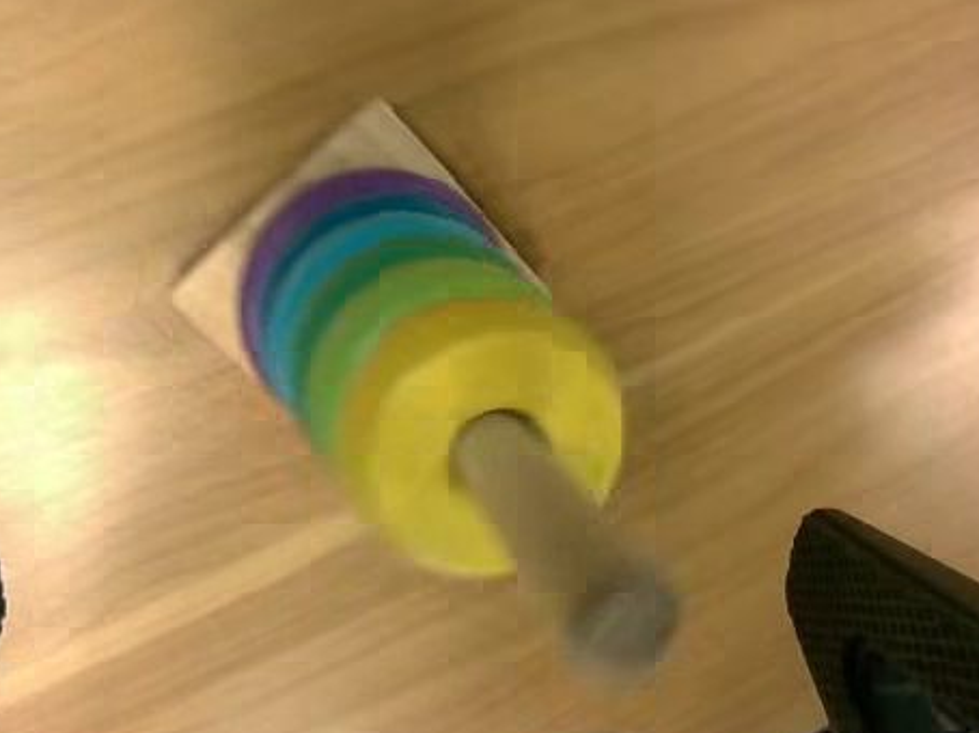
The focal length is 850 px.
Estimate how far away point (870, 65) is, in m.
0.294
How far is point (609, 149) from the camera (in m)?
0.281
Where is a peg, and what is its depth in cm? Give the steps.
Position in the image: (542, 520)
Opposite edges: (521, 580), (602, 509)
Span in the image = √((602 − 521)² + (580 − 509)²) = 108 px
Real span ≈ 1.3 cm
Depth = focal length × real span ÷ span in the image = 850 × 1.3 ÷ 108 = 10.2 cm
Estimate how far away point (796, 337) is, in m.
0.311
